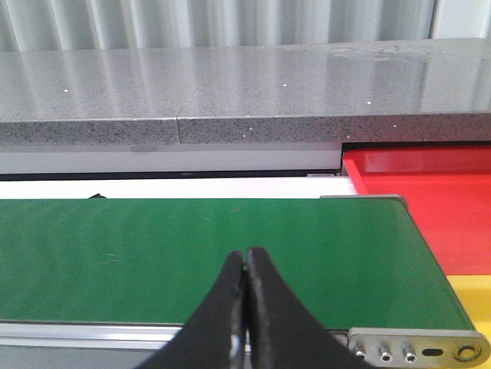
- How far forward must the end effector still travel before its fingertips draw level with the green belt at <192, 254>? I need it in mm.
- Roughly 153mm ahead of the tips.
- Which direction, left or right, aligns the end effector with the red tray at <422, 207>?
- Right, as far as I can tell.
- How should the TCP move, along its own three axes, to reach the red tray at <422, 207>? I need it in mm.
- The TCP reaches the red tray at <422, 207> after a tool-frame translation of 213mm to the right, 128mm down and 325mm forward.
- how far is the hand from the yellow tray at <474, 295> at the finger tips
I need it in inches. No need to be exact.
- 11in in a straight line.
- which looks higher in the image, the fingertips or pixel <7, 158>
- Pixel <7, 158> is higher in the image.
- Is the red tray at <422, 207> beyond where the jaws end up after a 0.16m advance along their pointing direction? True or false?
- True.
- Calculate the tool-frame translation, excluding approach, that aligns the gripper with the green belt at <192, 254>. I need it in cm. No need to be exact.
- It's 4cm to the left and 9cm down in the gripper's frame.
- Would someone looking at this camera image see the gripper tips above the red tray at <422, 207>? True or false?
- False.
